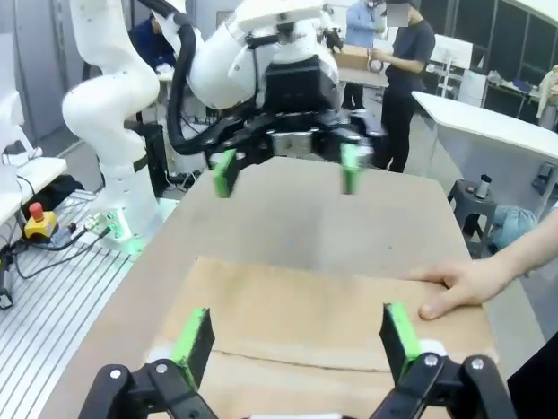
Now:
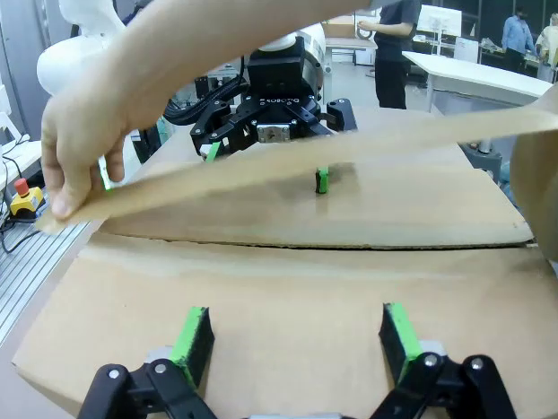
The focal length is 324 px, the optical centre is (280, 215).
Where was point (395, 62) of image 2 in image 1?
[403, 98]
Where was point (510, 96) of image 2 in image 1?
[508, 146]
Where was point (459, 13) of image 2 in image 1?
[470, 45]
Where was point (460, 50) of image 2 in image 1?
[467, 83]
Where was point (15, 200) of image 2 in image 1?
[30, 224]
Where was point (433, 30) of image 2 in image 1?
[443, 61]
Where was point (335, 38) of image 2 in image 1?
[347, 70]
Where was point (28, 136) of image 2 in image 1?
[40, 151]
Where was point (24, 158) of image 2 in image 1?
[38, 178]
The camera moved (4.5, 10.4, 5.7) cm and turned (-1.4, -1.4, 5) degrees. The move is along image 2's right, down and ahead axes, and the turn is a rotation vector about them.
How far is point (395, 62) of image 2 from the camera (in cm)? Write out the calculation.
Same point in image 1: (403, 98)
Lens distortion: too large to triangulate
Depth ≈ 170.8 cm
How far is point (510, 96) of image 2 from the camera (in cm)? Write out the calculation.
Same point in image 1: (508, 146)
Lens distortion: too large to triangulate
Depth ≈ 110.1 cm
